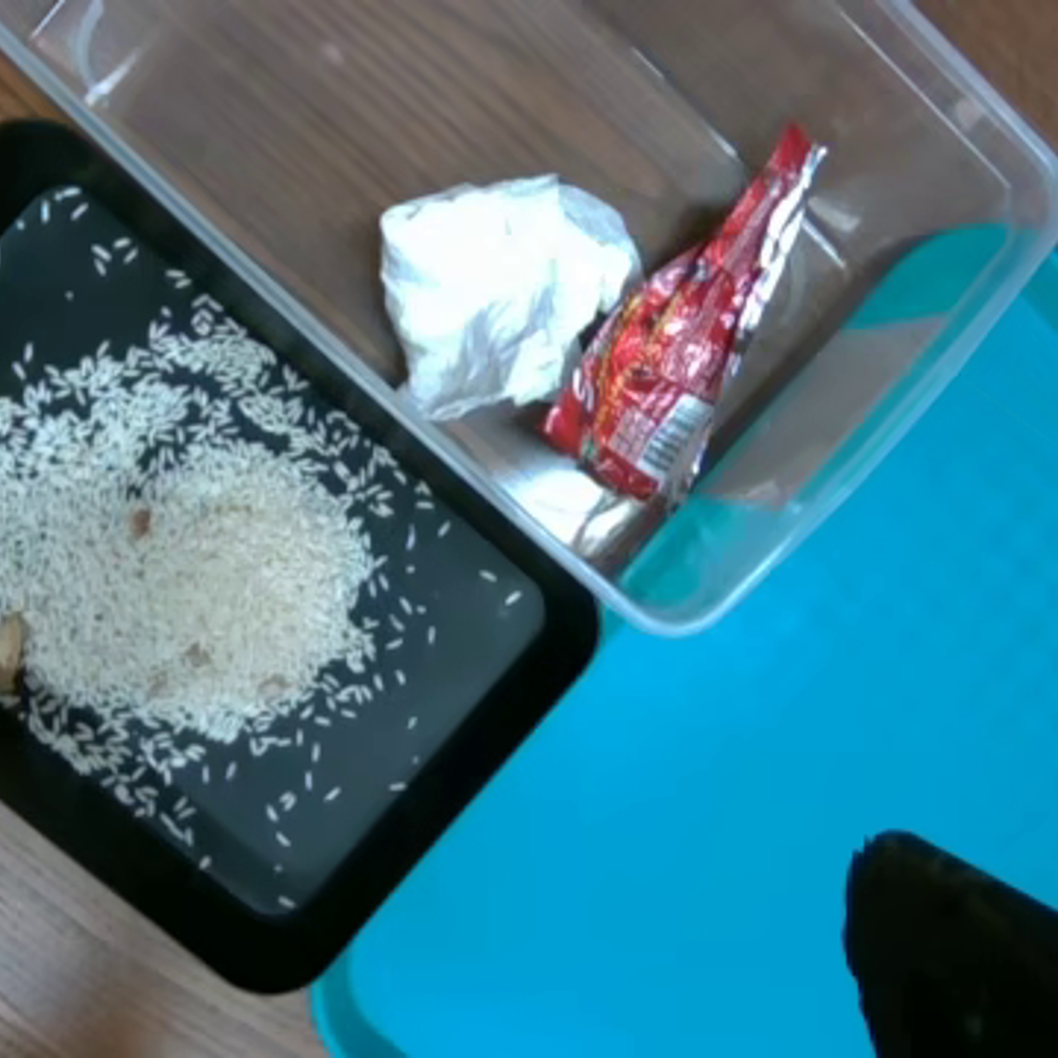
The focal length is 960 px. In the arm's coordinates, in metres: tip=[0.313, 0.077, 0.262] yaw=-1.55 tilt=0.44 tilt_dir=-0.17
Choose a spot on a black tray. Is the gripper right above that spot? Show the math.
Black tray: at (265, 912)
Going straight down, the gripper lands at: (331, 604)
Offset right in the image ≈ -0.024 m
Offset up in the image ≈ -0.119 m
Image right, in the arm's axes = (cos(yaw), sin(yaw)) = (cos(-1.55), sin(-1.55)) = (0.021, -1.000)
Image up, in the arm's axes = (-sin(yaw), cos(yaw)) = (1.000, 0.021)
Move = offset right × image right + offset up × image up = -0.024 × (0.021, -1.000) + (-0.119) × (1.000, 0.021) = (-0.120, 0.022) m
New position = tip + move = (0.313, 0.077) + (-0.120, 0.022) = (0.193, 0.099) m
Length of the move = √((-0.120)² + 0.022²) = 0.122 m
Lined up (within 0.02 m)? 0.122 ≥ 0.02, so no
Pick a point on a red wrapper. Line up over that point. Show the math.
Red wrapper: at (633, 412)
Going straight down, the gripper lands at: (331, 604)
Offset right in the image ≈ 0.105 m
Offset up in the image ≈ 0.071 m
Image right, in the arm's axes = (cos(yaw), sin(yaw)) = (cos(-1.55), sin(-1.55)) = (0.021, -1.000)
Image up, in the arm's axes = (-sin(yaw), cos(yaw)) = (1.000, 0.021)
Move = offset right × image right + offset up × image up = 0.105 × (0.021, -1.000) + 0.071 × (1.000, 0.021) = (0.073, -0.104) m
New position = tip + move = (0.313, 0.077) + (0.073, -0.104) = (0.386, -0.027) m
Length of the move = √(0.073² + (-0.104)²) = 0.127 m
Already lined up (within 0.02 m)? 0.127 ≥ 0.02, so no
